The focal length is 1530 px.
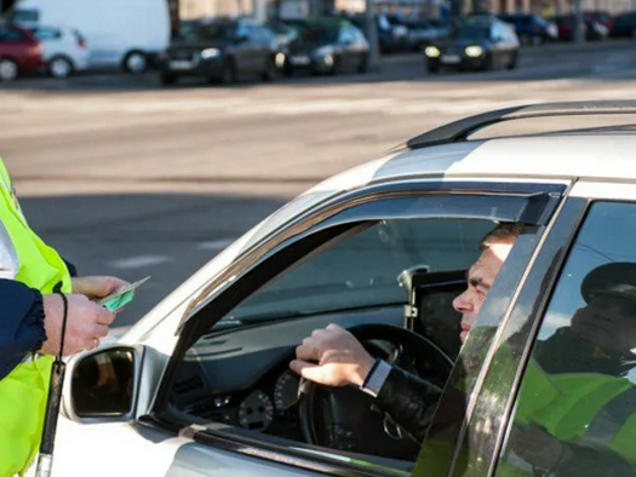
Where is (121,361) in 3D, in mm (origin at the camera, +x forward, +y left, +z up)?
(2918, 374, -234)

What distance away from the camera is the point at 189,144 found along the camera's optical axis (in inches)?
721

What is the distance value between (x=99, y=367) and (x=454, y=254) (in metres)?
1.19

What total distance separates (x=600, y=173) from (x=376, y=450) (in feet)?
3.16

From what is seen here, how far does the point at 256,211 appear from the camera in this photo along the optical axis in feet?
40.1

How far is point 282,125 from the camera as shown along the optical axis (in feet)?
68.9

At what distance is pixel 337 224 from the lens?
2625 mm

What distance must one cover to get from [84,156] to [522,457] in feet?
49.6

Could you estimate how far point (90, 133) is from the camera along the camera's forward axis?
2005 centimetres

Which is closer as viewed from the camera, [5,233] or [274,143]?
[5,233]

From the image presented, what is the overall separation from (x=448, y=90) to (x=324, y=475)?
27397 millimetres

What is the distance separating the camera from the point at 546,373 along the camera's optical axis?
223 cm

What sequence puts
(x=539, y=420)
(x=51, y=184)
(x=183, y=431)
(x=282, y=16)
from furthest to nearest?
(x=282, y=16) > (x=51, y=184) > (x=183, y=431) > (x=539, y=420)

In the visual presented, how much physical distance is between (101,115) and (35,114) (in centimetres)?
117

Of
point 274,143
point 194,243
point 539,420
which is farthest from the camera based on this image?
point 274,143

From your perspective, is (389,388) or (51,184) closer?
(389,388)

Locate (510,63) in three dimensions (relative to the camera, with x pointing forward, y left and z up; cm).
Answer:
(3940, -497, 452)

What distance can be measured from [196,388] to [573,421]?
110cm

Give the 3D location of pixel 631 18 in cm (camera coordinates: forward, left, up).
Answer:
(7608, -1565, 1097)

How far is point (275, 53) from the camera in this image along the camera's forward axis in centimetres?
3633

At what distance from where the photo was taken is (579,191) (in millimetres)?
2248

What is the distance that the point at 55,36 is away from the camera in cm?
3728

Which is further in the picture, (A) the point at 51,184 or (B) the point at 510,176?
(A) the point at 51,184
